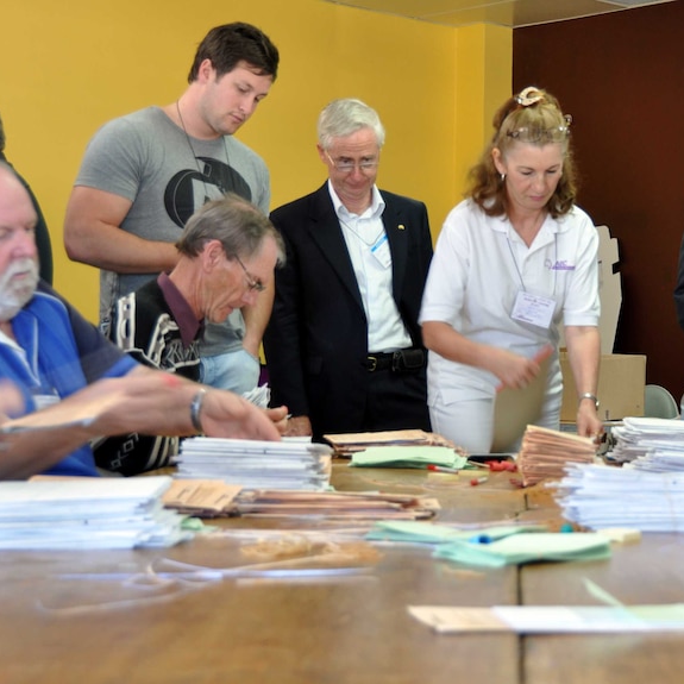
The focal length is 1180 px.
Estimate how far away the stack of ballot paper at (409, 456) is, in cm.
301.4
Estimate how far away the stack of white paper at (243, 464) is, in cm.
242.4
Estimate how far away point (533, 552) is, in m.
1.783
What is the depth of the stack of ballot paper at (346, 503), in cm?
219.5
